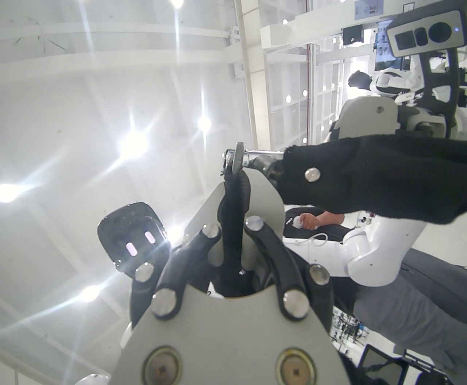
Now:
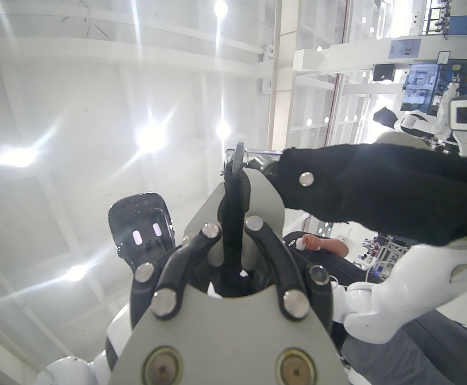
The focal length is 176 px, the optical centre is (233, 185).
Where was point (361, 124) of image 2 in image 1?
[339, 91]
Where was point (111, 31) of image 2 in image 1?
[68, 44]
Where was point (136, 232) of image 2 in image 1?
[129, 243]
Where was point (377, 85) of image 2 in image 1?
[348, 49]
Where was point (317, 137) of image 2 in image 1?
[299, 112]
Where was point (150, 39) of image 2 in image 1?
[110, 44]
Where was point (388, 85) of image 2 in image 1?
[359, 47]
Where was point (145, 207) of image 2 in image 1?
[134, 217]
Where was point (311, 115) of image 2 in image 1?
[288, 91]
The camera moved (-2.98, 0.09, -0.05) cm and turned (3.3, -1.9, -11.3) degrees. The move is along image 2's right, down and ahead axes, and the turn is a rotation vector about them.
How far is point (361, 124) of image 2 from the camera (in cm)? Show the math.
In image 1: (339, 91)
Lens distortion: small
With the camera's turn undone = (339, 91) rotated by (-3.3, 1.9, 11.3) degrees = (360, 124)
Shift in x = 360 - 361 = -1 px, too small to triangulate
Depth by eye ≈ 548.5 cm
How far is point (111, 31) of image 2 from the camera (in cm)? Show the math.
In image 1: (68, 44)
Lens distortion: too large to triangulate
Depth by eye ≈ 293.9 cm
